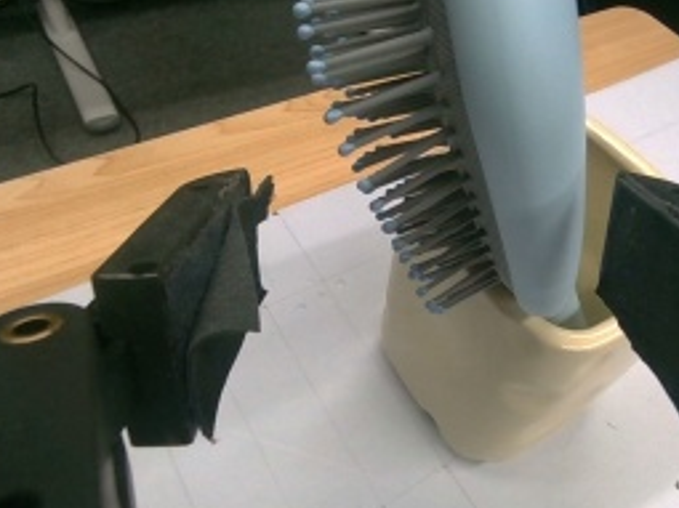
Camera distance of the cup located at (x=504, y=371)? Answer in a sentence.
The estimated depth of the cup located at (x=504, y=371) from the camera is 16.5cm.

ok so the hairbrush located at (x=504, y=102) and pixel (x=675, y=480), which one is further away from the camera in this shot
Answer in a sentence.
Comparing the hairbrush located at (x=504, y=102) with pixel (x=675, y=480), the object at greater depth is pixel (x=675, y=480).

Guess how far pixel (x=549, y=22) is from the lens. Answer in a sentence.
Judging by eye, pixel (x=549, y=22) is 7.9cm from the camera.

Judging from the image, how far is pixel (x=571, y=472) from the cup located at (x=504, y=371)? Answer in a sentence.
Taking depth into account, pixel (x=571, y=472) and the cup located at (x=504, y=371) are 10.0cm apart.

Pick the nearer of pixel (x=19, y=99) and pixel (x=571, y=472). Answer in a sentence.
Checking pixel (x=19, y=99) against pixel (x=571, y=472), the one with less depth is pixel (x=571, y=472).

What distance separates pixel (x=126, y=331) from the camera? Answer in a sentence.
The scene depth at pixel (x=126, y=331) is 7.9cm.

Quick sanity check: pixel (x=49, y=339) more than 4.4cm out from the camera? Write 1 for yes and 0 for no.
1

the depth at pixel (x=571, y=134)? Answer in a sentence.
From the viewpoint of this photo, pixel (x=571, y=134) is 9.0cm away.

